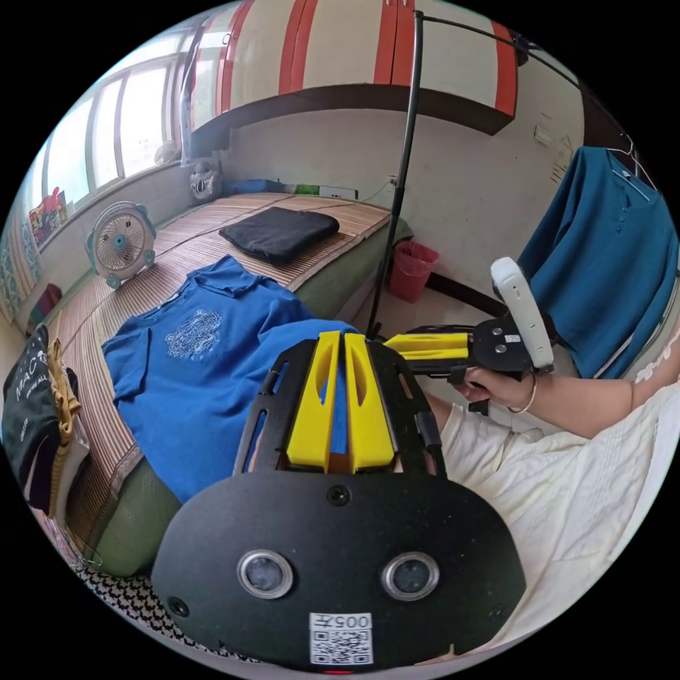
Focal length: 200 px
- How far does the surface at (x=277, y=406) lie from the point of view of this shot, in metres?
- 0.076 metres or so.
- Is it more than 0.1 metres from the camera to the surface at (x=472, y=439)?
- Yes
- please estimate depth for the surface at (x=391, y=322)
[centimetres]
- About 119.8 centimetres from the camera.
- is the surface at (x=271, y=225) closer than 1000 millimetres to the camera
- Yes
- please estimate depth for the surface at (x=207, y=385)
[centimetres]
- That's 29.7 centimetres.
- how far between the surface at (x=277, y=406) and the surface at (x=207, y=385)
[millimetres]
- I get 310 millimetres.
